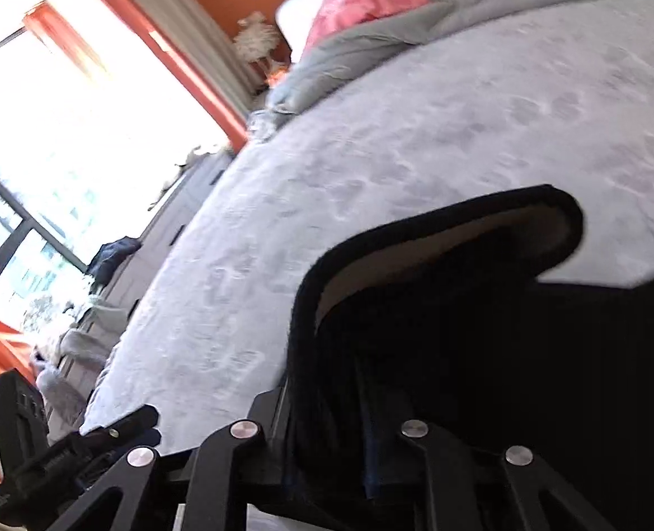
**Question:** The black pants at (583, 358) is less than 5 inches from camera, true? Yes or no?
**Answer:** No.

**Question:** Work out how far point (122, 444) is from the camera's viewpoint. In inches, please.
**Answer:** 7.2 inches.

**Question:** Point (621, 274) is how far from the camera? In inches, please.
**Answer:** 7.5 inches.

